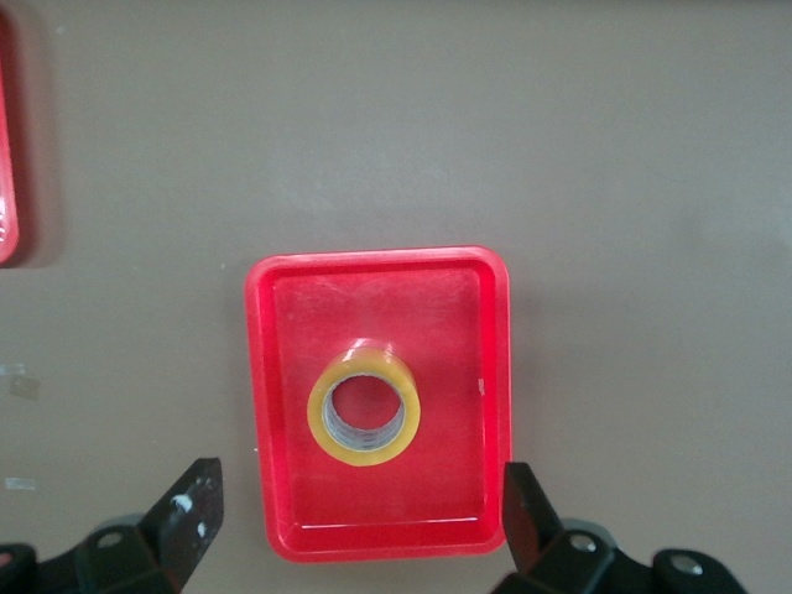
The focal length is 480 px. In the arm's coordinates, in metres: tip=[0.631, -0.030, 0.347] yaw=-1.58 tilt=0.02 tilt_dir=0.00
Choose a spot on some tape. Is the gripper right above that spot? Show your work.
Tape: pixel (355, 446)
Going straight down, the gripper lands at: (386, 324)
Gap right in the picture ≈ -0.033 m
Gap up in the picture ≈ -0.120 m
Picture right, in the arm's axes = (cos(yaw), sin(yaw)) = (cos(-1.58), sin(-1.58)) = (-0.009, -1.000)
Picture up, in the arm's axes = (-sin(yaw), cos(yaw)) = (1.000, -0.009)
Move = gap right × picture right + gap up × picture up = -0.033 × (-0.009, -1.000) + (-0.120) × (1.000, -0.009) = (-0.120, 0.034) m
New position = tip + move = (0.631, -0.030) + (-0.120, 0.034) = (0.511, 0.004) m
Distance to move = √((-0.120)² + 0.034²) = 0.125 m
Lined up (within 0.02 m)? 0.125 ≥ 0.02, so no
